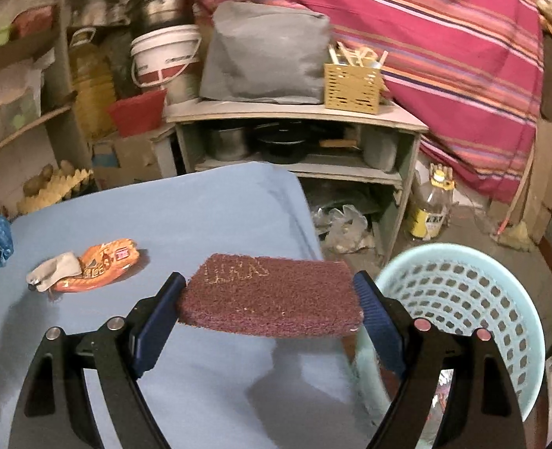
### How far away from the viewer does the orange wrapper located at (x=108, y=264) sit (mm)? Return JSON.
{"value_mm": 253}

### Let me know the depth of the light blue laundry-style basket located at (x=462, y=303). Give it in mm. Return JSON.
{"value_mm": 260}

